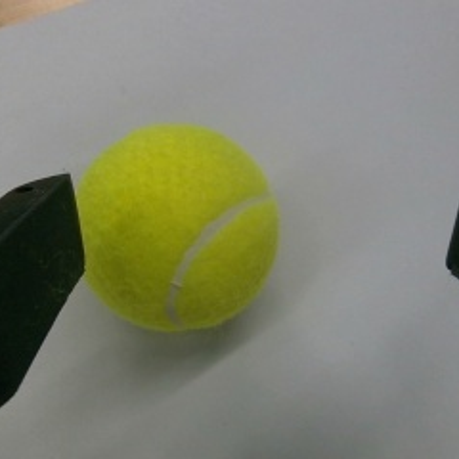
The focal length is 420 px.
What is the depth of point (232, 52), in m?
0.216
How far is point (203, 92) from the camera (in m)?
0.204
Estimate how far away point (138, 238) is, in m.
0.106
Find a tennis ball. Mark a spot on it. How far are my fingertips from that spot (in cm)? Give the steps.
Where the fingertips would meet: pixel (257, 211), depth ~ 10.8 cm
Tennis ball: pixel (178, 209), depth ~ 10.6 cm
Ahead = object depth - fingertip depth = 10.6 - 10.8 = -0.2 cm
Right of the fingertips ~ -2.0 cm
Down from the fingertips ~ -0.1 cm
Total distance = sqrt(ahead**2 + right**2 + down**2) = sqrt((-0.2)**2 + (-2.0)**2 + (-0.1)**2) = 2.0 cm
